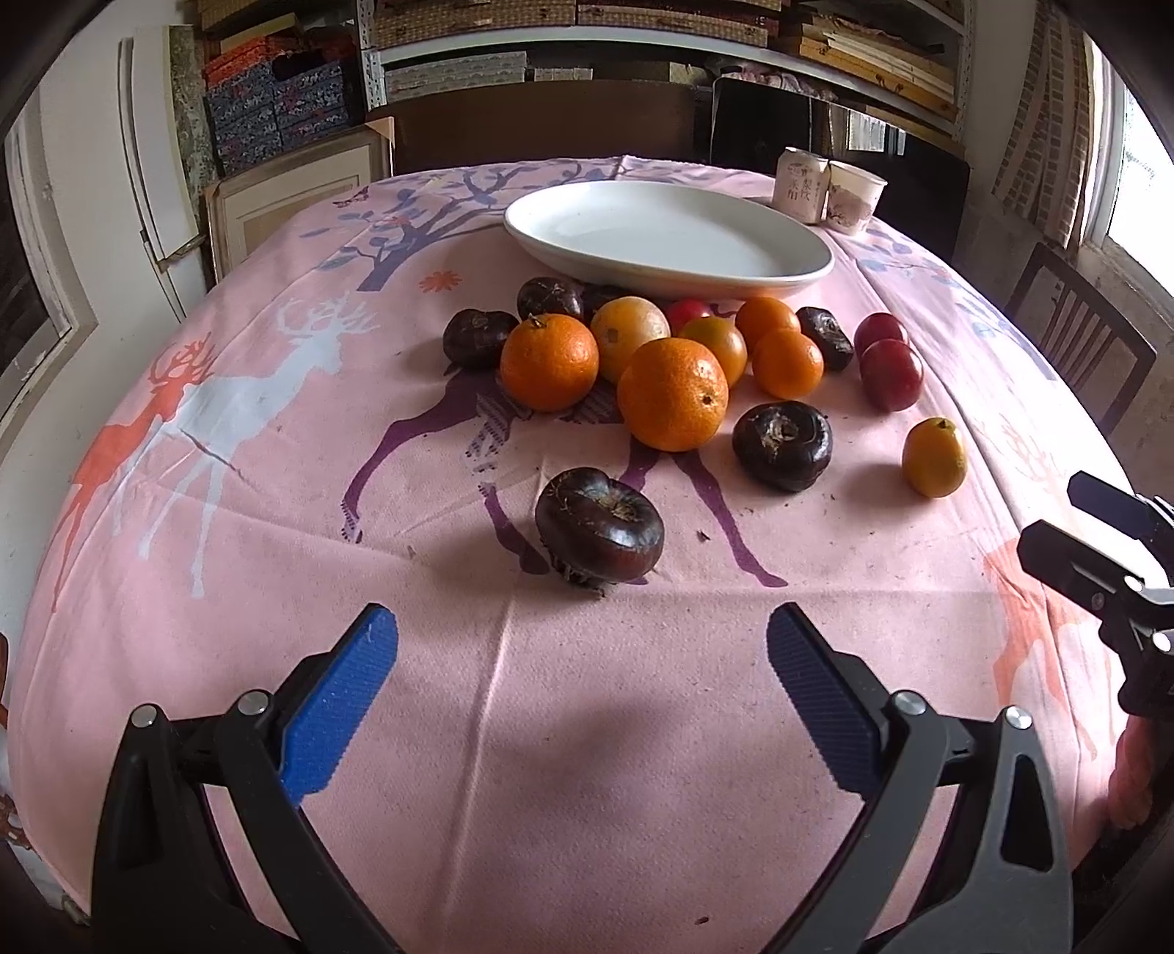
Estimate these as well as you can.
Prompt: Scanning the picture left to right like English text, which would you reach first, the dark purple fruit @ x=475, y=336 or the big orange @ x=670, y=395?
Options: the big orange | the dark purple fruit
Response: the dark purple fruit

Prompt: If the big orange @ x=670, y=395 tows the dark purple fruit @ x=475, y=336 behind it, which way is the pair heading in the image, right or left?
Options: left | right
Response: right

